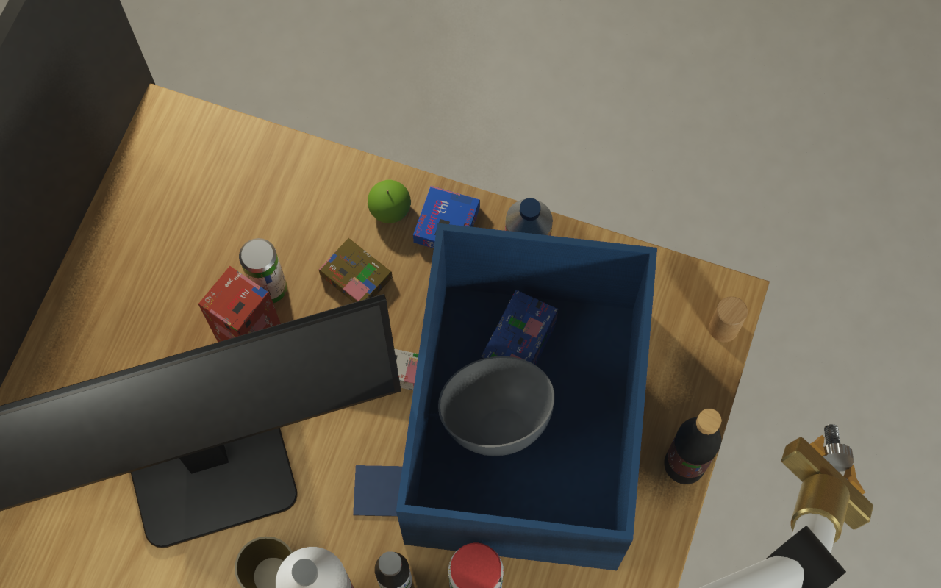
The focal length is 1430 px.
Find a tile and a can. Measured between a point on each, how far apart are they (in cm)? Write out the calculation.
Tile: at (376, 490), depth ≈ 203.8 cm
Can: at (263, 267), depth ≈ 202.0 cm
Difference in the image plane ≈ 35.5 cm
Depth difference = 203.8 - 202.0 = 1.8 cm
Straight-line distance = √(difference in the image plane² + depth difference²) = √(35.5² + 1.8²) = 35.5 cm
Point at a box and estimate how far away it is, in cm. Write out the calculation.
Position in the image: (523, 329)
Edge pixels: (498, 323), (544, 346)
Span in the image = √((544 - 498)² + (346 - 323)²) = 51 px
Actual span ≈ 7.4 cm
Depth = focal length · actual span / span in the image = 1430 · 7.4 / 51 = 207.5 cm
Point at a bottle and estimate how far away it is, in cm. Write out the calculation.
Position in the image: (694, 447)
Edge pixels: (675, 435), (714, 455)
Span in the image = √((714 - 675)² + (455 - 435)²) = 44 px
Actual span ≈ 5.8 cm
Depth = focal length · actual span / span in the image = 1430 · 5.8 / 44 = 188.5 cm
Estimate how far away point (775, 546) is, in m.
2.794
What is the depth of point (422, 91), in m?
3.153
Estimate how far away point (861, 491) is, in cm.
193.3
